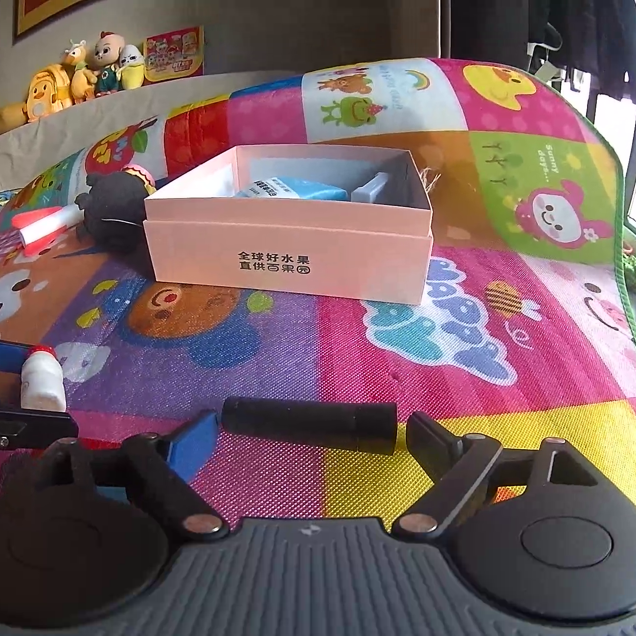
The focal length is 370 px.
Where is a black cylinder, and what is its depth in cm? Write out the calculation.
Position in the image: (330, 424)
Opposite edges: (308, 444), (310, 401)
Apparent size = sqrt((310 - 308)**2 + (444 - 401)**2) = 43 px
True size ~ 1.7 cm
Distance from the camera = focal length * true size / apparent size = 370 * 1.7 / 43 = 14.6 cm
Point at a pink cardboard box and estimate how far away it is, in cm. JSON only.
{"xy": [206, 237], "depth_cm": 23.2}
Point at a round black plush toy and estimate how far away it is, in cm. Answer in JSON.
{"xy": [113, 206], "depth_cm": 29.3}
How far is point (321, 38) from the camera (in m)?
0.919
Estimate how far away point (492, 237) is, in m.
0.342
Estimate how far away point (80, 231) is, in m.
0.372
